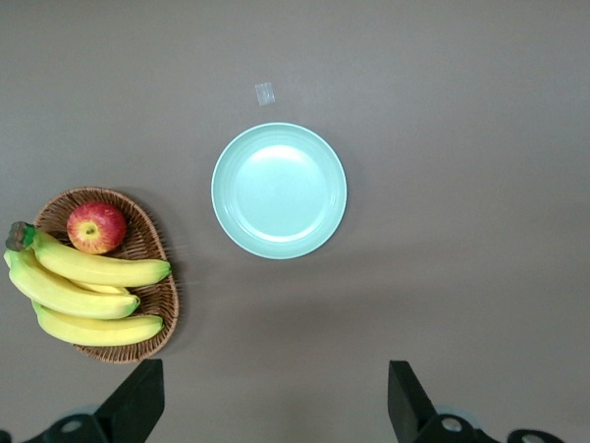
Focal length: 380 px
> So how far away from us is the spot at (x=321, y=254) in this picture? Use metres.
approximately 0.586 metres
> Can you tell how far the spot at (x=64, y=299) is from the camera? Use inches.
approximately 20.8 inches
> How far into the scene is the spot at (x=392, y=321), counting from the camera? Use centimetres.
approximately 59.5 centimetres
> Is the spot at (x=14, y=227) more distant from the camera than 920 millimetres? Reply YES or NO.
NO
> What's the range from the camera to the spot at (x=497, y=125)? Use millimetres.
approximately 544 millimetres
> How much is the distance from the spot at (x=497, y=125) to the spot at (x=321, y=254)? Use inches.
approximately 12.6 inches
